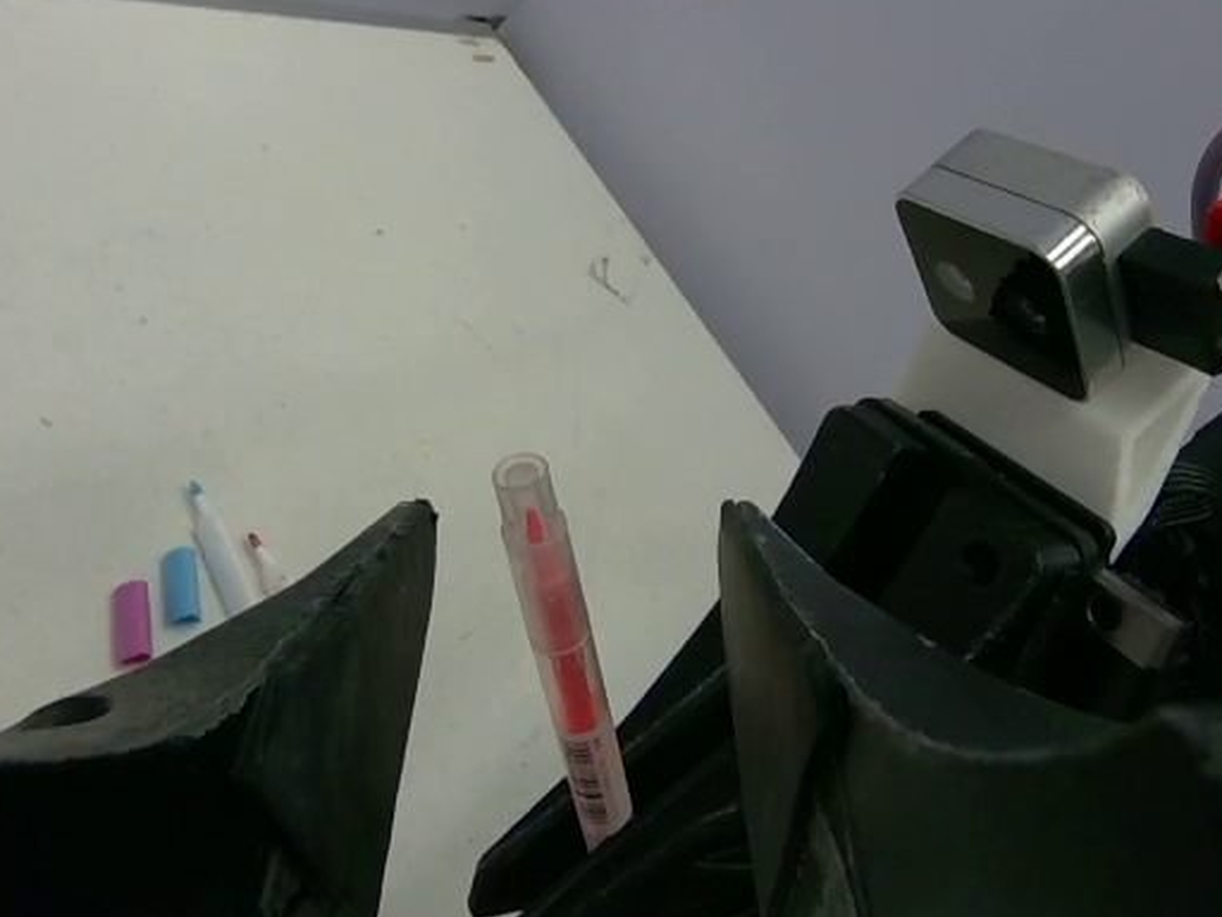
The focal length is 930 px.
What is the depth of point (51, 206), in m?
0.439
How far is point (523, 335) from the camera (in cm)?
62.9
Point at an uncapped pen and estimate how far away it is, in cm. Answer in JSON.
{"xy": [220, 545], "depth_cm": 39.3}
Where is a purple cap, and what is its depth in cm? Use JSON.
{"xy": [130, 622], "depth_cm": 35.3}
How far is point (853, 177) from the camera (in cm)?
77.6
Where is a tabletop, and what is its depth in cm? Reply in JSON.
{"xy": [220, 211], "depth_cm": 51.0}
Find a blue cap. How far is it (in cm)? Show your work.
Pixel: (182, 583)
Endpoints: (177, 548), (183, 624)
Apparent size = √((183 − 177)² + (624 − 548)²) = 76 px
Real size ≈ 3.2 cm
Depth = focal length × real size / apparent size = 930 × 3.2 / 76 = 39.2 cm
